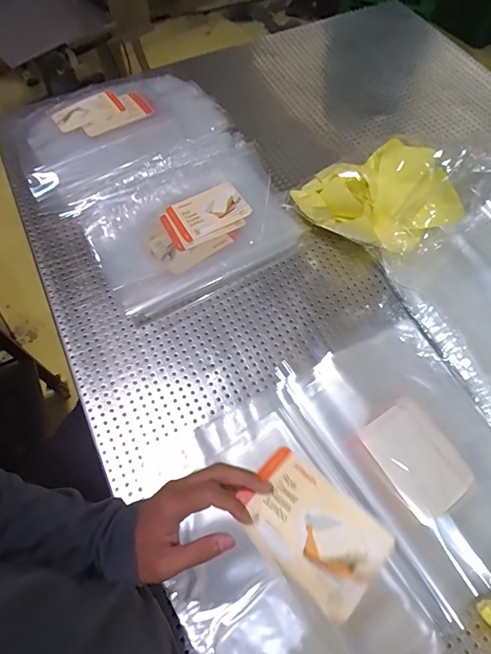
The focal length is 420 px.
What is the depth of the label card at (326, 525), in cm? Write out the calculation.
Edges: (257, 473), (368, 585)
Physical span ≈ 14.1 cm
Span in pixels = √((368 - 257)² + (585 - 473)²) = 158 px
Depth = focal length × physical span / span in pixels = 420 × 14.1 / 158 = 37.5 cm
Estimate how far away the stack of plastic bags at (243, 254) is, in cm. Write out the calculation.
Edges: (101, 268), (271, 182)
Physical span ≈ 32.6 cm
Span in pixels = √((271 - 101)² + (268 - 182)²) = 191 px
Depth = focal length × physical span / span in pixels = 420 × 32.6 / 191 = 71.7 cm
